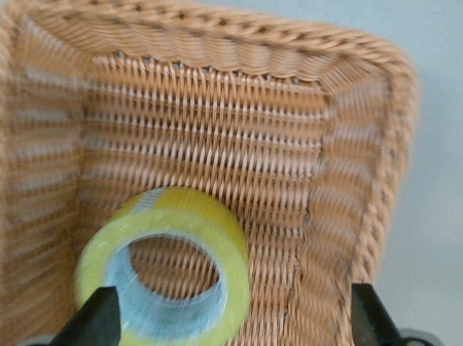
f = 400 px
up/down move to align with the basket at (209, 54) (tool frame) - Up: 4.2 inches.
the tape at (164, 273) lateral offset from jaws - Left: 2.5 inches.
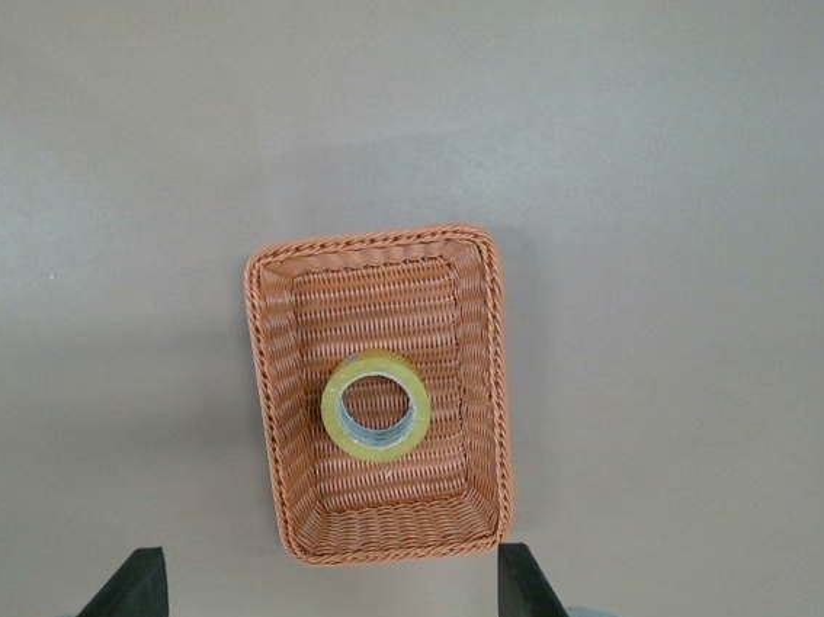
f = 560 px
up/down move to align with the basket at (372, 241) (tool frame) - Up: 4.7 inches.
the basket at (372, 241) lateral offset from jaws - Right: 0.7 inches.
